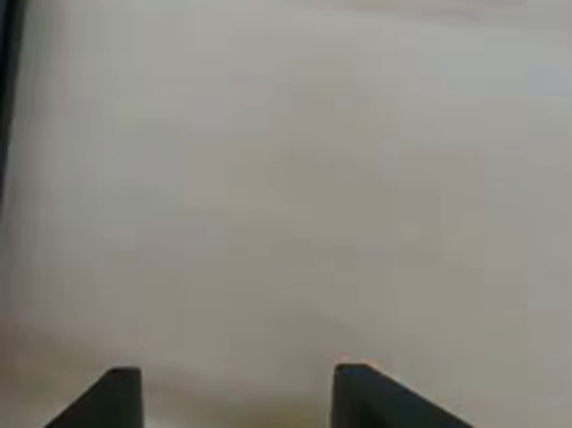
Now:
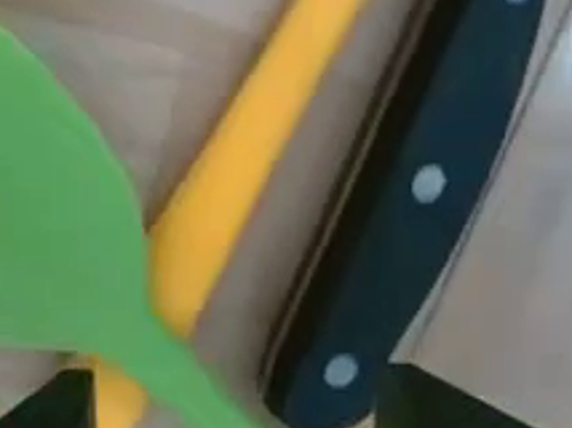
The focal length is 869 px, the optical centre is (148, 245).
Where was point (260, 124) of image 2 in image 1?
out of view
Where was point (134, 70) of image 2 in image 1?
out of view
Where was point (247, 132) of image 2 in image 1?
out of view
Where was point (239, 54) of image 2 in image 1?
out of view
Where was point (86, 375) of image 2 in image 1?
on the gripper
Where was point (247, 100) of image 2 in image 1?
out of view
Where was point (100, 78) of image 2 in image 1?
out of view
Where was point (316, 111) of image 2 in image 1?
out of view
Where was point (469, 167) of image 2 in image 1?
out of view
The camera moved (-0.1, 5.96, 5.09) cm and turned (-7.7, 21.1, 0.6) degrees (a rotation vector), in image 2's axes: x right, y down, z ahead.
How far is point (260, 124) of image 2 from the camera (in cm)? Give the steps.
Match in image 1: out of view, so can't triangulate
Estimated depth ≈ 14.4 cm
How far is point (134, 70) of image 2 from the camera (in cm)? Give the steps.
Match in image 1: out of view, so can't triangulate
Estimated depth ≈ 14.3 cm
